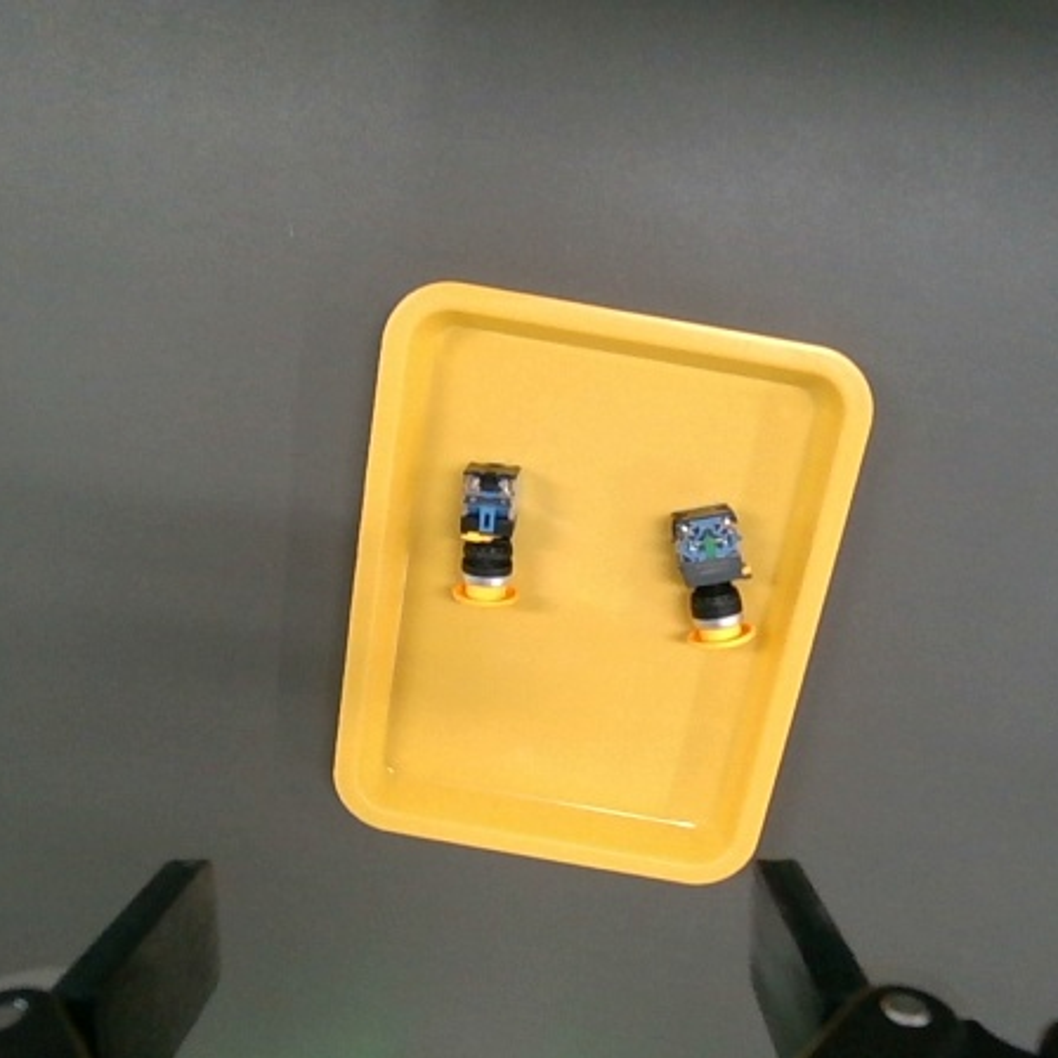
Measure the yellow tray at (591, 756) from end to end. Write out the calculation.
Physical size ≈ 33.2 cm
Edge pixels: (542, 858), (638, 316)
Size in pixels = sqrt((638 - 542)^2 + (858 - 316)^2) = 550 px
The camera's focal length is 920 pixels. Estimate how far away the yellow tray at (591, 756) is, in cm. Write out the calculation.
Depth = focal length * physical size / size in pixels = 920 * 33.2 / 550 = 55.5 cm
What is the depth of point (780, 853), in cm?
59.0
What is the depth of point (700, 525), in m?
0.504
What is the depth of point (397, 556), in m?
0.537
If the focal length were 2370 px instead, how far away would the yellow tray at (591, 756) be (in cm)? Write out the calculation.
Depth = focal length * physical size / size in pixels = 2370 * 33.2 / 550 = 143.1 cm
